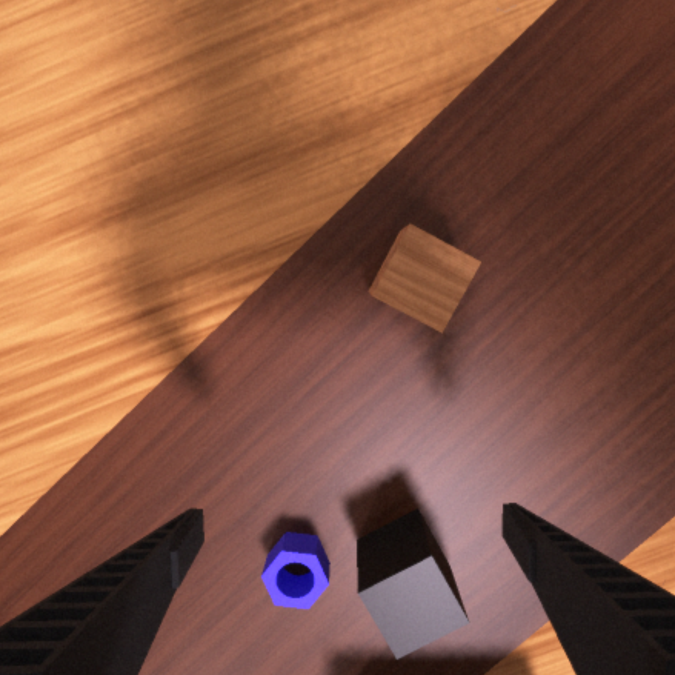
Prompt: Tell me if the nut is further right than the fingers. Yes or no?
Response: No.

Prompt: Lining up with the block at pixel 423,277 — what's the left/right and up/down move for the gripper?
Response: Right 2.6 centimeters, then up 8.2 centimeters.

Prompt: Do you know how far the fingertips are from the cube at pixel 408,585?
Response: 4.7 centimeters.

Prompt: What's the planar correction from the current tool axis to point 475,288?
Response: Right 5.4 centimeters, then up 7.7 centimeters.

Prompt: Estimate how much forward motion is left before the fingertips come level with the block at pixel 423,277.
Response: 1.9 centimeters.

